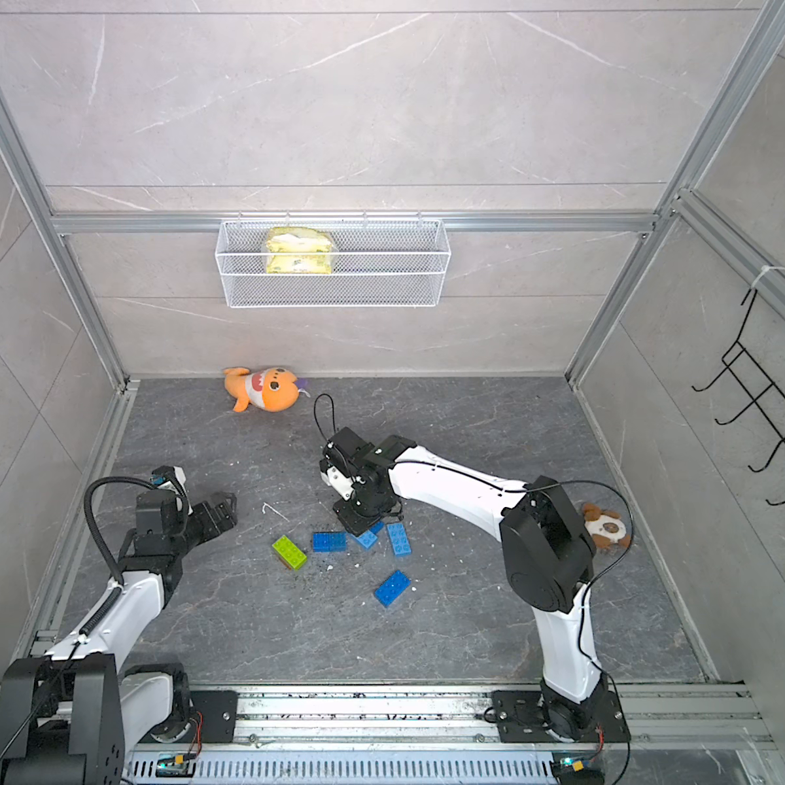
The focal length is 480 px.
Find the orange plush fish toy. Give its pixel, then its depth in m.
(275, 390), 1.083 m
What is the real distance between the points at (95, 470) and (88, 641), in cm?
71.6
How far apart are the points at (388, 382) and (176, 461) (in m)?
0.556
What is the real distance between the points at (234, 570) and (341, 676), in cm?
27.0
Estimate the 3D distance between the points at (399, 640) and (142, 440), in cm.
70.8
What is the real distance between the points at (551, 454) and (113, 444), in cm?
101.6
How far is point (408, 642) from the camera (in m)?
0.828
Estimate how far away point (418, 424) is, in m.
1.137
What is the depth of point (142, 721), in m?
0.564
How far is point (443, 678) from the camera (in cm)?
79.3
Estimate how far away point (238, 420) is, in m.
1.145
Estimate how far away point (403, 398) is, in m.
1.193
